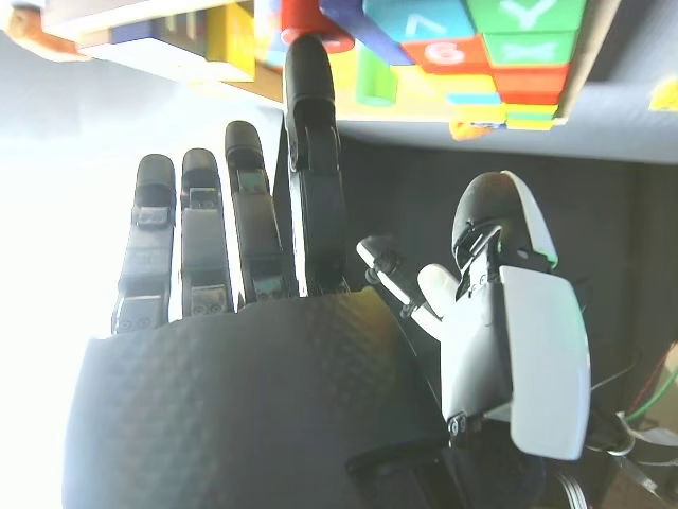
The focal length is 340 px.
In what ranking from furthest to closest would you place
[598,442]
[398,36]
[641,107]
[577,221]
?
[577,221] → [598,442] → [641,107] → [398,36]

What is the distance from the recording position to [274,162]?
0.53 m

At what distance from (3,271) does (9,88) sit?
7.46 inches

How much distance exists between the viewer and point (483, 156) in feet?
2.38

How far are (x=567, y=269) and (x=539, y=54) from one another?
31.74 inches

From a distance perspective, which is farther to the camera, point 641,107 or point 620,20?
point 641,107

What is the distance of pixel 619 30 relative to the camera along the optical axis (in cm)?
15.6

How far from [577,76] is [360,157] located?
651 mm

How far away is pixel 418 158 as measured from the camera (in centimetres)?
76.6

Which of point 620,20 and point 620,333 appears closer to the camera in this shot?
point 620,20

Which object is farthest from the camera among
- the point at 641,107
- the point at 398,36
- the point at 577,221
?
the point at 577,221

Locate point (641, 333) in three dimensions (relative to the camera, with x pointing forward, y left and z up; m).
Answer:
(0.806, -0.753, -0.152)

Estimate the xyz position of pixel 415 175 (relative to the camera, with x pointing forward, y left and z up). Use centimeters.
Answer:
(77.1, -17.0, 22.3)

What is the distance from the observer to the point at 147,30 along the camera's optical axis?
0.13m

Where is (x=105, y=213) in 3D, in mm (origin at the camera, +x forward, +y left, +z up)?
(400, 287, 72)

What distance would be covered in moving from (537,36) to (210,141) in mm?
445

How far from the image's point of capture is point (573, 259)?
2.513 feet

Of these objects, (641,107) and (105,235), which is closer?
(641,107)

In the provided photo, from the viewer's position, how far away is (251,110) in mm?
481

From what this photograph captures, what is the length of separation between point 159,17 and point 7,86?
28.8 cm

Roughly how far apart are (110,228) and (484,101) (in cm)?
43.1

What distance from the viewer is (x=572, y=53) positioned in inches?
4.45

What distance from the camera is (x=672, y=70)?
0.19 meters
